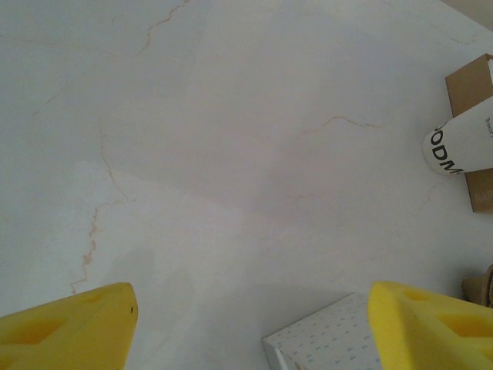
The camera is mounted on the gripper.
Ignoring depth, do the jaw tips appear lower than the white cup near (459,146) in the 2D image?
Yes.
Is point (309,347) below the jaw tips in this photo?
Yes.
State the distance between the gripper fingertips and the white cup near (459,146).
35.9 centimeters in a straight line.
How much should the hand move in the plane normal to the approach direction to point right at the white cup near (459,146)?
Move the gripper 24.1 centimeters right and 3.8 centimeters down.
